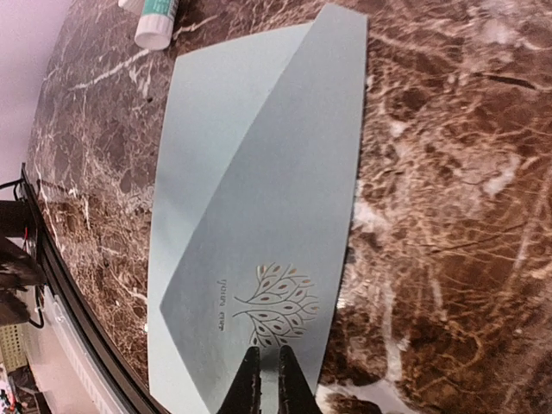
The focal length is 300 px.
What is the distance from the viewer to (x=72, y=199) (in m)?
0.25

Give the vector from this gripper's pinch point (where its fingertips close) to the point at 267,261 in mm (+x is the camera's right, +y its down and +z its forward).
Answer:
(0, -31, 19)

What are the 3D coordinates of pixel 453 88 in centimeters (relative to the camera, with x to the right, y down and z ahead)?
(5.9, -3.8, 7.7)

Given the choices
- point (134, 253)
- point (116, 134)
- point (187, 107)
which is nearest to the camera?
point (187, 107)

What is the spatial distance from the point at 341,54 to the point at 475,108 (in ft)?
0.17

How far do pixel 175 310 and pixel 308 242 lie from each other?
8.5 centimetres

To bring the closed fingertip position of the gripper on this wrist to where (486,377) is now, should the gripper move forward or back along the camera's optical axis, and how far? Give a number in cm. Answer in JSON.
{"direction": "back", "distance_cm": 2.8}

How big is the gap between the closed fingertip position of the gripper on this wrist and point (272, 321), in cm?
1.8

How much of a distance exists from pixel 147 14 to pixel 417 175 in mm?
175

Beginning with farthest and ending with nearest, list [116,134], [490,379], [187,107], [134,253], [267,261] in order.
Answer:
[116,134]
[134,253]
[187,107]
[267,261]
[490,379]

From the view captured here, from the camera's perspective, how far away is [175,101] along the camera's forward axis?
0.15 m

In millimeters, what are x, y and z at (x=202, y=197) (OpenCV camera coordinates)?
(-31, -5, 136)

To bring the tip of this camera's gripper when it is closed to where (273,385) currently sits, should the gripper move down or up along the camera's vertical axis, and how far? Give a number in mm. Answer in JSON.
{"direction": "down", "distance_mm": 19}

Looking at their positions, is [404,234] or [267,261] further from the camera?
[267,261]

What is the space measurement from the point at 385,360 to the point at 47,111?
531 millimetres

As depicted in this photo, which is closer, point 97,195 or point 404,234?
point 404,234

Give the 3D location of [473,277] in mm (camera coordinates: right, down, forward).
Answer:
(62, 21, 73)

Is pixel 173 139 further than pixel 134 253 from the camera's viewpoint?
No

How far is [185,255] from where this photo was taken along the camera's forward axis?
139 mm

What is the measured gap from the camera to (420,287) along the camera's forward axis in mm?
82

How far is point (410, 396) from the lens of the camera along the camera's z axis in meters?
0.08

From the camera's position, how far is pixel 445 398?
7.3 cm

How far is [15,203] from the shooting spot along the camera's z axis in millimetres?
361

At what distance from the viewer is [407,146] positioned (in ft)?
0.28

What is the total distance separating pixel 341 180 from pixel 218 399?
0.12m

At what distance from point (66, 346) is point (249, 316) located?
0.31m

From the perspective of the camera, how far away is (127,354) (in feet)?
0.61
